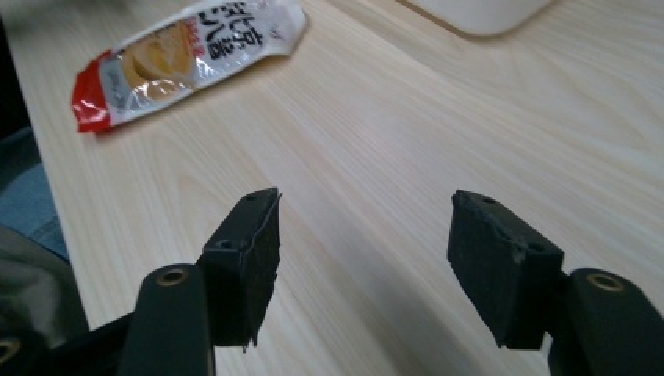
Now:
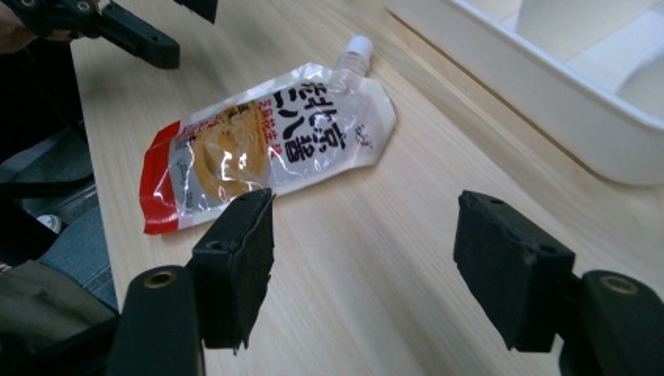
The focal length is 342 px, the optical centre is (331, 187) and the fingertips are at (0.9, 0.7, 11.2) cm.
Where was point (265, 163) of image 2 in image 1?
[190, 62]
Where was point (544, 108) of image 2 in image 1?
out of view
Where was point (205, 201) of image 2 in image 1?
[136, 99]
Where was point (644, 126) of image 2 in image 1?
out of view
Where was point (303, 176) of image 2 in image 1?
[224, 69]
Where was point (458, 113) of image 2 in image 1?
[359, 12]
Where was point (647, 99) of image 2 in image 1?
out of view
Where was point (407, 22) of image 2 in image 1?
out of view
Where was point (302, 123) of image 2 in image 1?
[223, 28]
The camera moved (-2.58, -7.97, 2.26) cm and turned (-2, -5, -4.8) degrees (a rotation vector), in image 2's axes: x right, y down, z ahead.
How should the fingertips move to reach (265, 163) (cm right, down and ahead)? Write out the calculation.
Match in image 1: (190, 62)
Lens distortion: small
Without the rotation = (190, 62) rotated by (2, 5, 4.8) degrees = (233, 42)
Parallax in y = 42 - 163 = -121 px
Pixels from centre = 42 - 187 = -145 px
Depth = (focal length * move down - pixels from centre * move ahead) / parallax = (342 * (-7.97) - (-145) * 2.26) / (-121) = (-2725.74 - (-327.7)) / (-121) = -2398.04 / (-121) = 19.8 cm
Right of the camera = (x - centre x) * depth / focal length = (265 - 331) * 19.8 / 342 = -3.8 cm
Down from the camera = (y - centre y) * depth / focal length = (163 - 187) * 19.8 / 342 = -1.4 cm
From the fingertips = (right, down, depth) - fingertips = (-3.8, -1.4, 19.8) - (0.9, 0.7, 11.2) = (-4.7, -2.1, 8.6) cm
Between the fingers? no
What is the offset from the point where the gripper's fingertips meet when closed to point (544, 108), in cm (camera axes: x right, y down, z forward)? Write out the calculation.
Match in image 1: out of view, so can't triangulate
Estimated depth: about 16.1 cm
Right of the camera = (x - centre x) * depth / focal length = (544 - 331) * 16.1 / 342 = 10.0 cm
Down from the camera = (y - centre y) * depth / focal length = (108 - 187) * 16.1 / 342 = -3.7 cm
From the fingertips = (right, down, depth) - fingertips = (10.0, -3.7, 16.1) - (0.9, 0.7, 11.2) = (9.1, -4.4, 4.9) cm
Between the fingers? no
